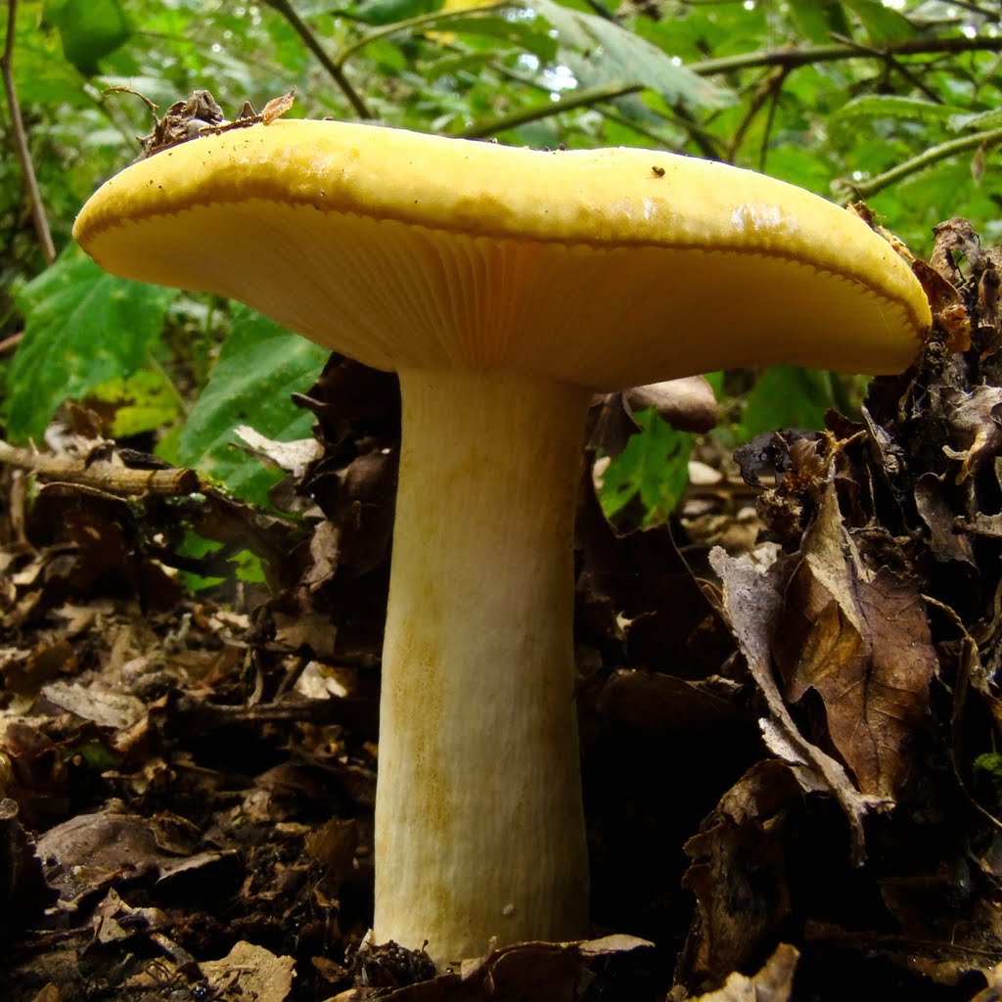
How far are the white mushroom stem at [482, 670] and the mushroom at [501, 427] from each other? Approximately 0.032 m
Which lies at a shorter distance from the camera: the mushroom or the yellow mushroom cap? The yellow mushroom cap
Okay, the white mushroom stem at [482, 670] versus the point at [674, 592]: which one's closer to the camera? The white mushroom stem at [482, 670]
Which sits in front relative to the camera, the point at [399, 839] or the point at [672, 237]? The point at [672, 237]
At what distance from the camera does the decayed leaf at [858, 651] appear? Approximately 0.160 m
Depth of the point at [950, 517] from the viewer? Approximately 0.172 m
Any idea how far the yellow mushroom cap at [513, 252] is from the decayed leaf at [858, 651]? Approximately 0.061 m
